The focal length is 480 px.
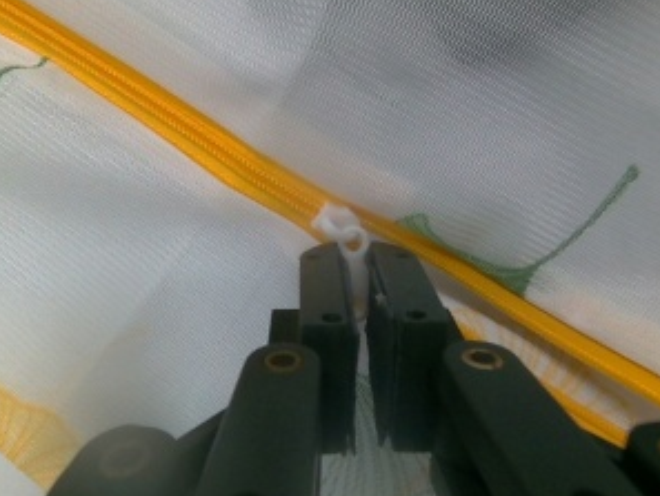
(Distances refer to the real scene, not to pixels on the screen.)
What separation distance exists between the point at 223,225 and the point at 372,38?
7.2 centimetres

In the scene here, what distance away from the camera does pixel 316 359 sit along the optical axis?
0.232 feet

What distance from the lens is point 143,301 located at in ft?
0.506

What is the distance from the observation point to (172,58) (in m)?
0.156

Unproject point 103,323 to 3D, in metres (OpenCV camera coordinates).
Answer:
(-0.074, 0.025, 0.155)

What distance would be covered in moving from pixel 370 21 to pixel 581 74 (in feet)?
0.200

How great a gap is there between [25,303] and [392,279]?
13.2cm

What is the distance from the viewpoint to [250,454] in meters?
0.054

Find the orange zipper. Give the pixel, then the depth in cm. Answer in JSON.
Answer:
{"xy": [174, 130], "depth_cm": 15.3}

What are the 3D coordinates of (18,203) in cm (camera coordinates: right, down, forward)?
(-10.4, -1.5, 15.7)

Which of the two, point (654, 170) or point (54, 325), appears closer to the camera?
point (654, 170)

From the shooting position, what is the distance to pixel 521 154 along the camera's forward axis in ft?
0.447

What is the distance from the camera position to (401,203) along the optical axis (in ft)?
0.478

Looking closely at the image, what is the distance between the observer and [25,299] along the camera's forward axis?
0.516 feet

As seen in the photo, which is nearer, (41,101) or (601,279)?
(601,279)

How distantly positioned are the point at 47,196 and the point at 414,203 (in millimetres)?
119

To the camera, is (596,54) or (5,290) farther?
(5,290)

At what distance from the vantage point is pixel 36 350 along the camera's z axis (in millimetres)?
159
